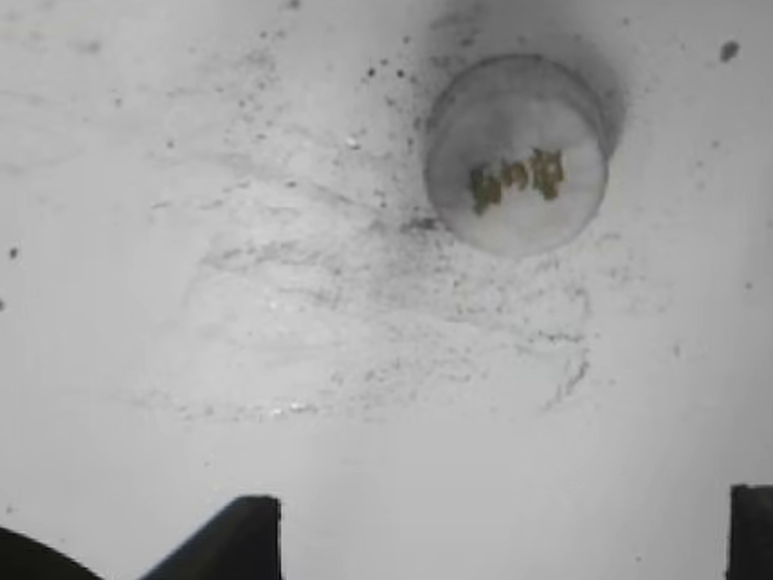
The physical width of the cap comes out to 2.8cm.
